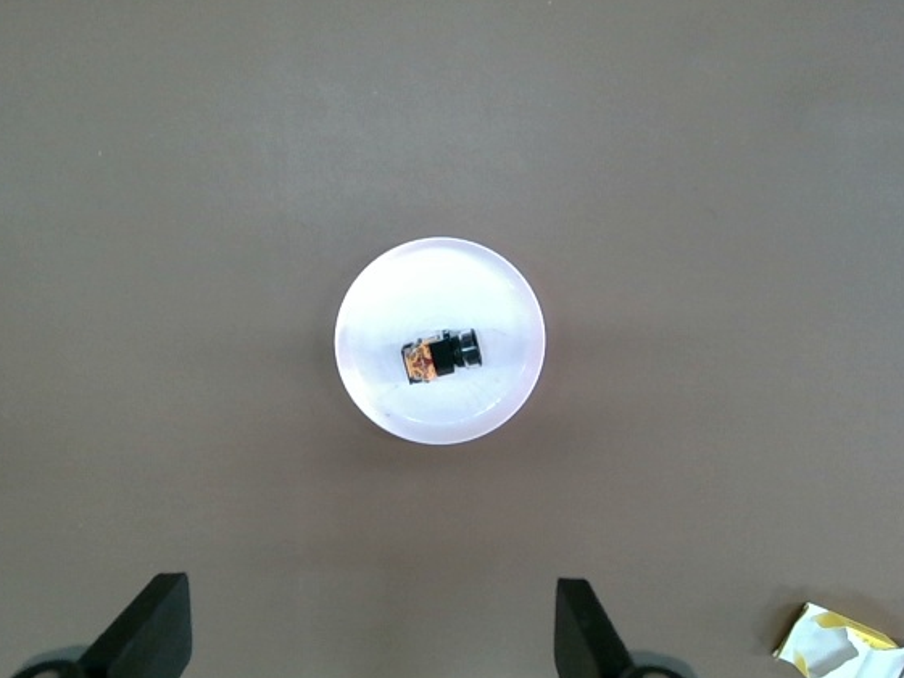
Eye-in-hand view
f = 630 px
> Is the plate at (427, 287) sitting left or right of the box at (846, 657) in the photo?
Left.
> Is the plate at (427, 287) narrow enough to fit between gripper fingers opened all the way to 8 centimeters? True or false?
False.
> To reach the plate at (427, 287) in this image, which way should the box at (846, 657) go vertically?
Up.
